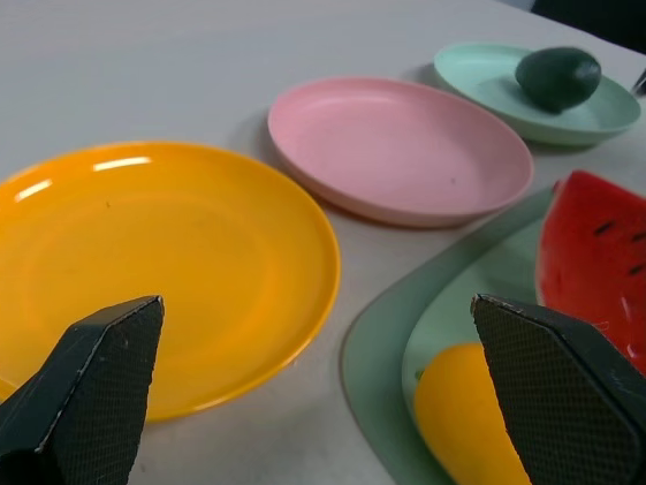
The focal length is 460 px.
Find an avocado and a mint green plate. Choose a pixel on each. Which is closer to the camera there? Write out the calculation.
Avocado: at (557, 76), depth ≈ 41.1 cm
Mint green plate: at (484, 78), depth ≈ 46.5 cm
Comparison: 41.1 < 46.5
Answer: avocado
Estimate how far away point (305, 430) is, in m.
0.188
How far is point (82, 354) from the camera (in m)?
0.068
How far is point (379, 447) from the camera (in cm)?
18.4
